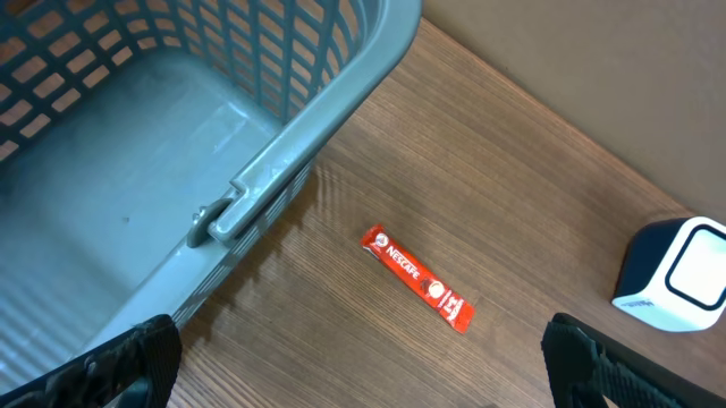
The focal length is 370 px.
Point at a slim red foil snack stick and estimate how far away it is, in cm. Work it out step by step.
Position in the image: (455, 309)
Edge pixels: (368, 232), (469, 322)
Size in pixels = sqrt((469 - 368)^2 + (322 - 232)^2) = 135 px
Actual size: about 15.6 cm
Depth = focal length * actual size / size in pixels = 370 * 15.6 / 135 = 42.8 cm
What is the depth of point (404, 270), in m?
0.42
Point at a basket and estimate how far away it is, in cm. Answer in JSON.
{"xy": [177, 98], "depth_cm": 41.5}
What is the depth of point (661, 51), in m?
0.38
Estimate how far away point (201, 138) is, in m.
0.41
